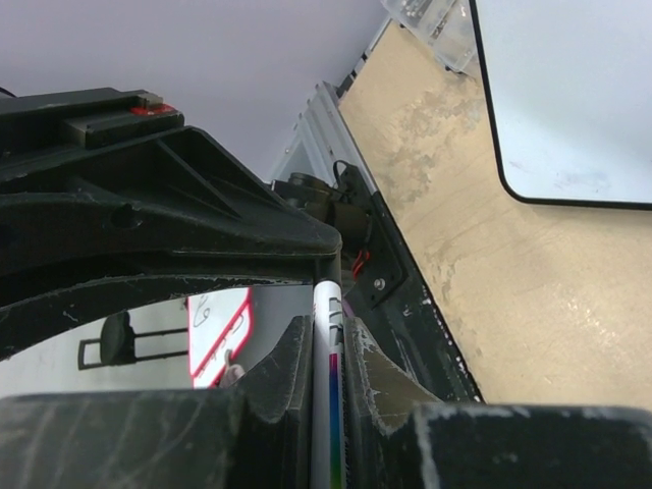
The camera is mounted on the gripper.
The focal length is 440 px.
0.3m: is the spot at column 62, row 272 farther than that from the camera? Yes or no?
no
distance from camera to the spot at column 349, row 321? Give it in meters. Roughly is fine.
~0.13m
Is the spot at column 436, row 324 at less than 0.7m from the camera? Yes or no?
yes
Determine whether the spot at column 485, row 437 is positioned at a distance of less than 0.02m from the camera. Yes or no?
no
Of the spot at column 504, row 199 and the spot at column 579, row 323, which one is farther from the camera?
the spot at column 504, row 199
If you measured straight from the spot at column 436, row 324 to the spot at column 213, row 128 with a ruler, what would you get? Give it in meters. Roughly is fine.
~0.49m
